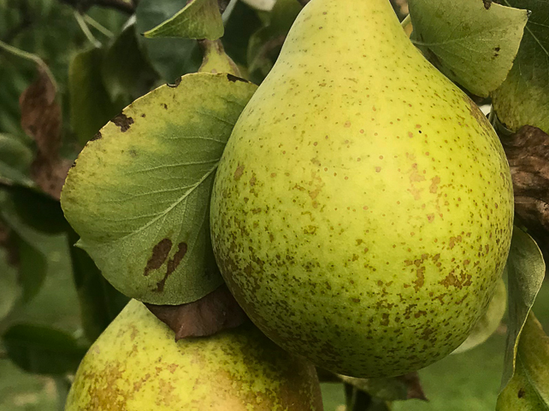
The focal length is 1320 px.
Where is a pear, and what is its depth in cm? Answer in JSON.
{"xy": [358, 192], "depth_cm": 26.5}
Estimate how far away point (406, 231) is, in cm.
26.6
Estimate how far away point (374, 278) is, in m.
0.268
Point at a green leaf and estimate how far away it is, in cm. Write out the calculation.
Position in the image: (157, 188)
Edge pixels: (125, 292), (196, 73)
Span in the image = √((196 - 125)² + (292 - 73)²) = 230 px
Physical span ≈ 5.1 cm
Distance = focal length × physical span / span in the image = 1320 × 5.1 / 230 = 29.3 cm
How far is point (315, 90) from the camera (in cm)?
27.5
